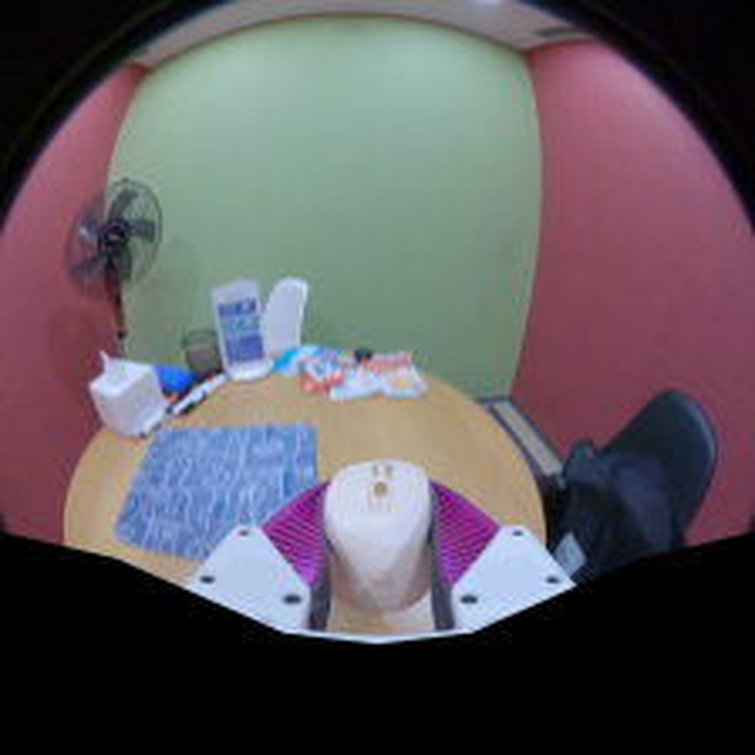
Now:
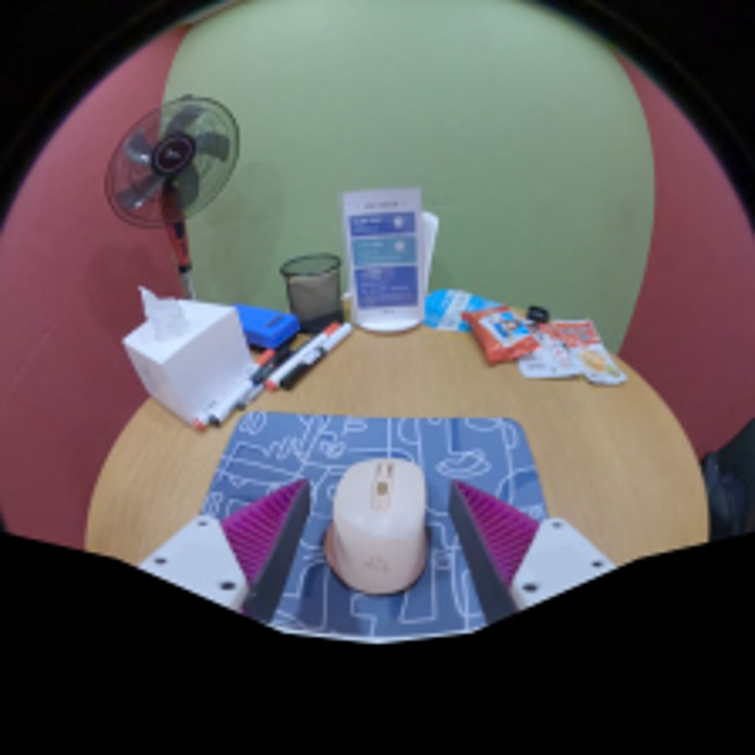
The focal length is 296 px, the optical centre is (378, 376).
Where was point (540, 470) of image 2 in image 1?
[320, 451]
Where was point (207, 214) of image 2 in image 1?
[139, 287]
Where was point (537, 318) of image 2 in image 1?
[361, 357]
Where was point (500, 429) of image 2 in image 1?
[296, 428]
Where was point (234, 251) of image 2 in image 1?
[160, 318]
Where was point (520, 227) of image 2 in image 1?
[396, 280]
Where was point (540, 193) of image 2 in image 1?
[413, 246]
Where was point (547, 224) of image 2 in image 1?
[421, 273]
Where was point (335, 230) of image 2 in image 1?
hidden
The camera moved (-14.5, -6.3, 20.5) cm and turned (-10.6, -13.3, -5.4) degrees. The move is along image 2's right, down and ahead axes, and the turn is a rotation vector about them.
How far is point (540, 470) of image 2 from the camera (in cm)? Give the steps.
In image 1: (320, 451)
Lens distortion: too large to triangulate
Estimated depth ~ 23.9 cm
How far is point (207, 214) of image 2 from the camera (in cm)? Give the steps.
In image 1: (139, 287)
Lens distortion: too large to triangulate
Estimated depth ~ 99.9 cm
